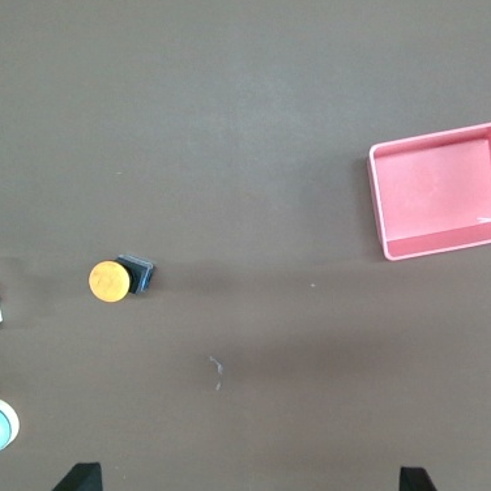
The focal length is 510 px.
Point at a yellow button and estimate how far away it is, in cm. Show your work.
Position in the image: (110, 277)
Endpoints: (95, 266), (124, 296)
Span in the image = √((124 - 95)² + (296 - 266)²) = 42 px
True span ≈ 4.0 cm
Depth = focal length · true span / span in the image = 510 · 4.0 / 42 = 48.6 cm
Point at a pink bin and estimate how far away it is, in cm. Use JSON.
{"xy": [452, 190], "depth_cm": 53.5}
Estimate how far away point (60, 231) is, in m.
0.544
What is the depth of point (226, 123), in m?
0.522
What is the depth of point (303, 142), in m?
0.526
